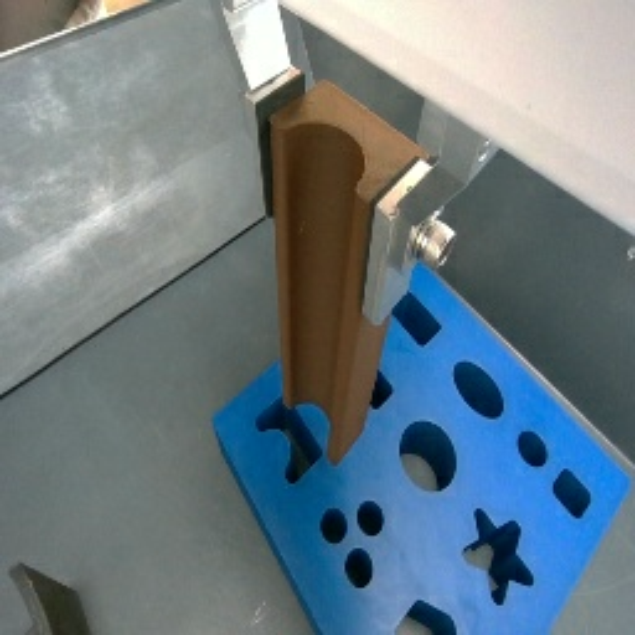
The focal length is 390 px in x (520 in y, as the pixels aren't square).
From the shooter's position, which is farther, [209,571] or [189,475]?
[189,475]

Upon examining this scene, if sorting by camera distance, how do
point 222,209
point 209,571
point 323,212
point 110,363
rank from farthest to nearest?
point 222,209 > point 110,363 > point 209,571 > point 323,212

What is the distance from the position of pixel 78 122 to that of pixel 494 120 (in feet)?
1.426

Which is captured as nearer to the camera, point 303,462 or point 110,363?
point 303,462

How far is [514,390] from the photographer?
12.65 inches

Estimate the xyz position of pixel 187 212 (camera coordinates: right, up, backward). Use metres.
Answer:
(-0.139, 0.089, -0.437)

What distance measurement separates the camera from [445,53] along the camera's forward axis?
73 mm

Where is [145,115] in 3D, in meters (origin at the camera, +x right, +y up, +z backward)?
(-0.179, 0.165, -0.417)

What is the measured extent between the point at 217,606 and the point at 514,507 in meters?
0.227

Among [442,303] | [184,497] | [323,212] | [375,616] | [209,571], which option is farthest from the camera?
[442,303]

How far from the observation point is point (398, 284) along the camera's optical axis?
0.408 ft

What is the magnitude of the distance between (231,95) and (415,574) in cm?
41.9

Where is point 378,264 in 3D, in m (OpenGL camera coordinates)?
(0.020, 0.012, -0.115)

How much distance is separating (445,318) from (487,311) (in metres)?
0.087

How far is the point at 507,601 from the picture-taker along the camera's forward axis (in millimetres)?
250

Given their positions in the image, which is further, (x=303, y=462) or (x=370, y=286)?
(x=303, y=462)

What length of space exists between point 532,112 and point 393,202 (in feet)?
0.141

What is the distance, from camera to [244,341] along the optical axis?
0.400 metres

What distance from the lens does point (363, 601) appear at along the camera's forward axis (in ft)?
0.816

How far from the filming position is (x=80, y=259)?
0.389 m

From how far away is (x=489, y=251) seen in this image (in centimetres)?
39.3

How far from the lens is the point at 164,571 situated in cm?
30.0

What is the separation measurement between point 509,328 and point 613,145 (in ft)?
1.234
